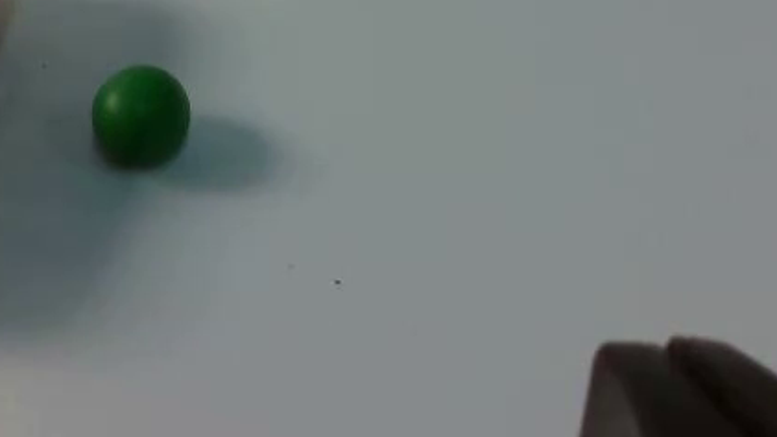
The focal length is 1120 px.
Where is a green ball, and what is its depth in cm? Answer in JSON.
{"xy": [139, 104], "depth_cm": 48.7}
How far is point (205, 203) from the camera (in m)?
0.496
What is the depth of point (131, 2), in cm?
58.6
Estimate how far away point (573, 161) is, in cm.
49.9
